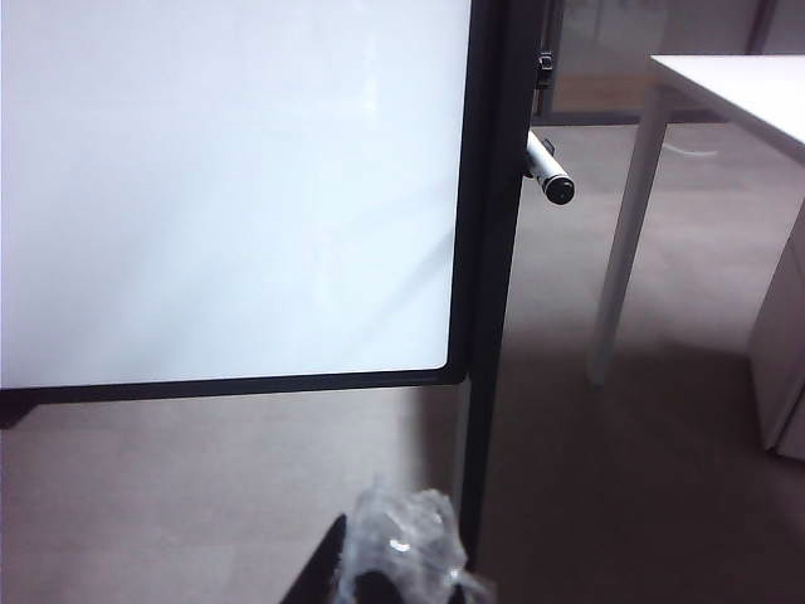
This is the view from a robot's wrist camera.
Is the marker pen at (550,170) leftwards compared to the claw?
Nope
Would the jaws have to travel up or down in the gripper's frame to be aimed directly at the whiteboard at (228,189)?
In the gripper frame, the vertical direction toward the whiteboard at (228,189) is down.
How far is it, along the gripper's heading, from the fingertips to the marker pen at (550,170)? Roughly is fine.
26 cm along the approach axis.
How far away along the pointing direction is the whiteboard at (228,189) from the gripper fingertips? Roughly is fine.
Roughly 27 cm ahead of the tips.
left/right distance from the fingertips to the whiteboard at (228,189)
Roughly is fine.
From here, 11 cm to the left.
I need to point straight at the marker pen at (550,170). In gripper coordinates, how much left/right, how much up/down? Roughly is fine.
Move 8 cm to the right and 3 cm down.
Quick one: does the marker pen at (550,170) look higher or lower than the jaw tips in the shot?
The marker pen at (550,170) is higher in the shot.
